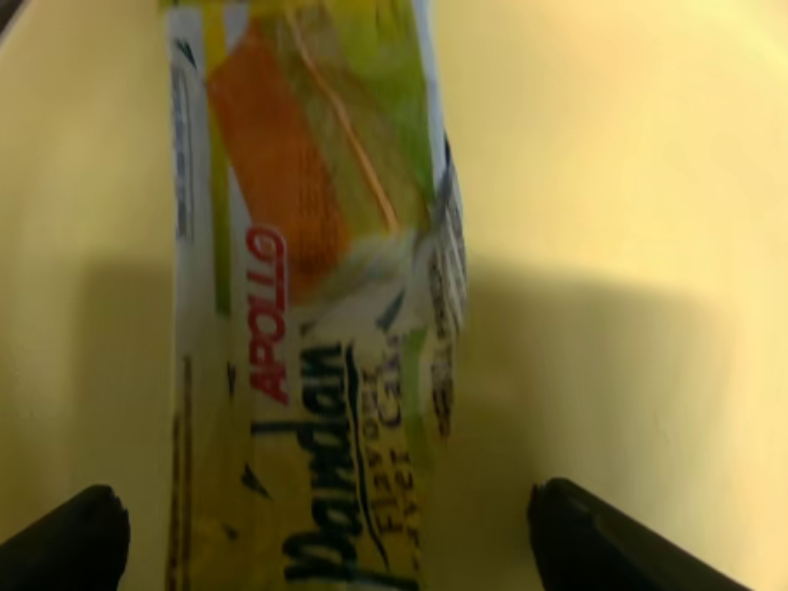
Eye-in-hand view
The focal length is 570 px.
To get my fingers lined up with the plate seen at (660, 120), which way and how far do I move sideways? Reply in plain English.
Answer:
6.2 centimeters to the right to line up with the plate.
Homework: in the wrist camera image, how far above or below the gripper axis is the plate? Answer in a sentence.
Answer:
It's 5.9 centimeters up.
How much more forward travel do the fingers need to be level with the plate? Tell me briefly.
Answer:
Roughly 3.6 centimeters ahead of the tips.
